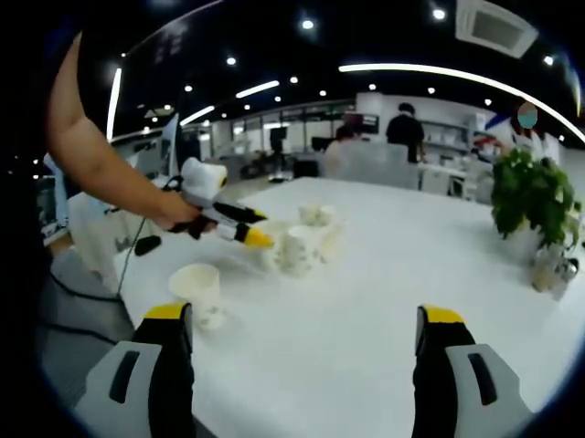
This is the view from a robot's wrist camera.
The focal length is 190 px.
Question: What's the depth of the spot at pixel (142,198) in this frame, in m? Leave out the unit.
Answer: 0.238

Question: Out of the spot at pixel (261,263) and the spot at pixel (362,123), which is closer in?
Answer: spot at pixel (261,263)

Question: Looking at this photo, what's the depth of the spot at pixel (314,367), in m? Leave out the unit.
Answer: 0.184

